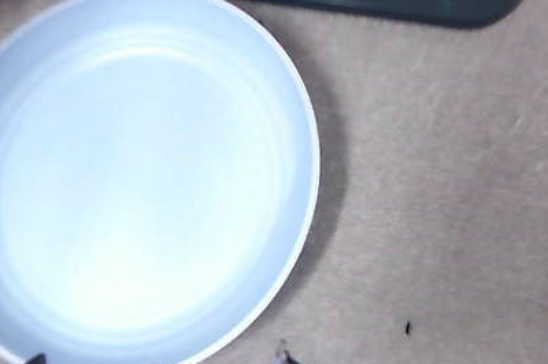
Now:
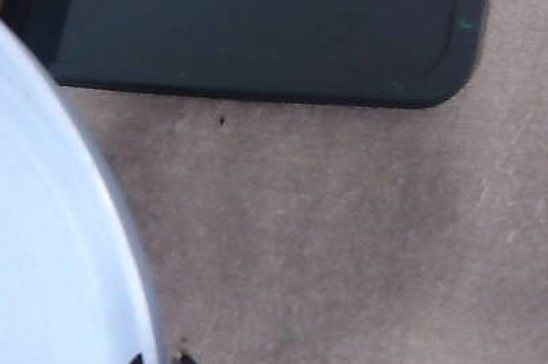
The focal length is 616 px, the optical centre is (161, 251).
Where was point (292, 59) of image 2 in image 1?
out of view
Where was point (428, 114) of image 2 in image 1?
[473, 35]
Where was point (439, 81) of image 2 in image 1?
[489, 2]
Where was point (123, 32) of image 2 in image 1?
out of view
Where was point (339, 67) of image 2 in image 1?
out of view
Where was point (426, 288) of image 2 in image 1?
[449, 210]
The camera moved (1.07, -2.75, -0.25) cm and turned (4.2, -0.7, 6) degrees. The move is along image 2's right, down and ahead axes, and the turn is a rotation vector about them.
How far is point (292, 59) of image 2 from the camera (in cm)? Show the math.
Match in image 1: out of view, so can't triangulate
Depth by eye: about 31.5 cm
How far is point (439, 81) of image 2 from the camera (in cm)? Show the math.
Match in image 1: (489, 2)
Lens distortion: small
With the camera's turn undone = (489, 2) rotated by (-4.2, 0.7, -6) degrees = (464, 20)
Disparity in y = 20 - 81 = -61 px
Pixels from centre = 20 - 251 = -231 px
Depth = (focal length * move down - pixels from centre * move ahead) / disparity = (616 * (-2.75) - (-231) * (-0.25)) / (-61) = (-1694 - 57.75) / (-61) = -1751.75 / (-61) = 28.7 cm
